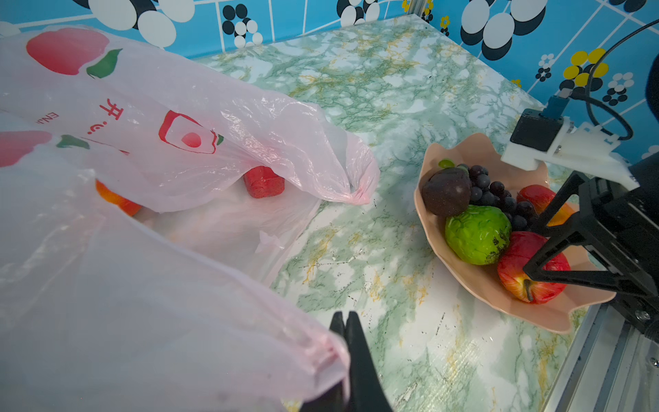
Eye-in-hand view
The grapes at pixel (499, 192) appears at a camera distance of 33cm.
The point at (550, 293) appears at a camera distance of 25cm.
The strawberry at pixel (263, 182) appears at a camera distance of 29cm.
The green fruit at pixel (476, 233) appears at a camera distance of 26cm.
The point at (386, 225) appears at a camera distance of 33cm.
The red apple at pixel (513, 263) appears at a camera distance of 26cm.
